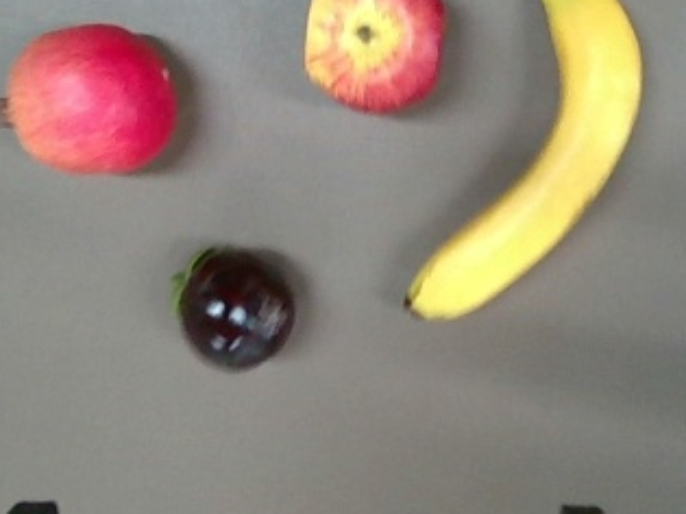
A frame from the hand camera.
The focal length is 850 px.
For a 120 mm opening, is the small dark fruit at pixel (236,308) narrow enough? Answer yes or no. Yes.
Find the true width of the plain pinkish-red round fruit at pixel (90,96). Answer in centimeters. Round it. 8 cm.
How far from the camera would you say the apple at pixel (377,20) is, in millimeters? 373 mm.
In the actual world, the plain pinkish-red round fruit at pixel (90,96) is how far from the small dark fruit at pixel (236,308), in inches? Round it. 5 in.
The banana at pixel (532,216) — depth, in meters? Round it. 0.41 m.
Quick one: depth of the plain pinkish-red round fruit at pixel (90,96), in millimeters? 389 mm.
